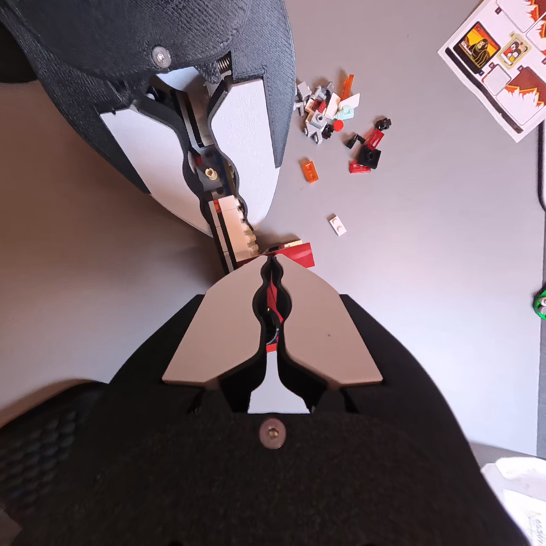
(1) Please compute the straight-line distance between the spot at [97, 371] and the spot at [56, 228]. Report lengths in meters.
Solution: ~0.145 m
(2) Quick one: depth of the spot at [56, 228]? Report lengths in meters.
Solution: 0.211 m.
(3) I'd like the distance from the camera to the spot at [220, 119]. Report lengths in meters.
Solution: I'd estimate 0.102 m.
